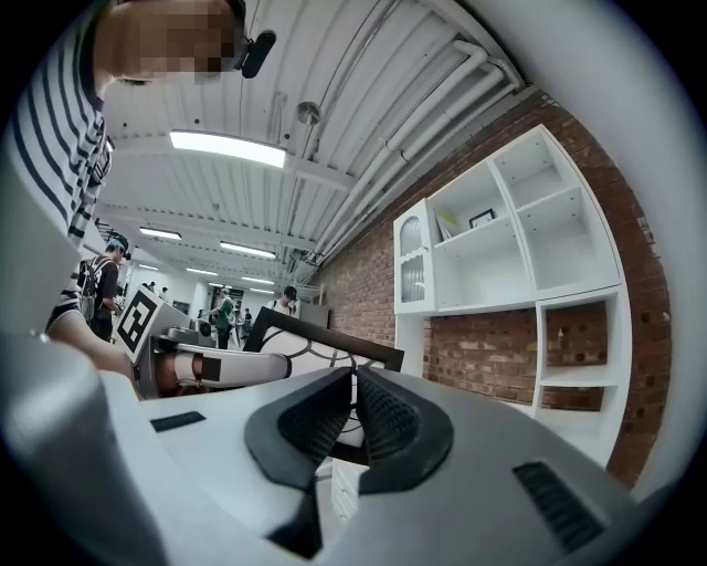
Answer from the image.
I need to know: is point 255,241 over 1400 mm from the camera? yes
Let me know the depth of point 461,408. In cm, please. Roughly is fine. The range from the camera to point 461,408 is 5 cm.
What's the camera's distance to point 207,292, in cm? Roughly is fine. Point 207,292 has a depth from the camera of 369 cm.
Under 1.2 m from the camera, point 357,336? no
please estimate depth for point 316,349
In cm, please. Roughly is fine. The camera is separated from point 316,349 by 16 cm.
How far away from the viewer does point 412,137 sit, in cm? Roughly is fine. Point 412,137 is at a depth of 106 cm.
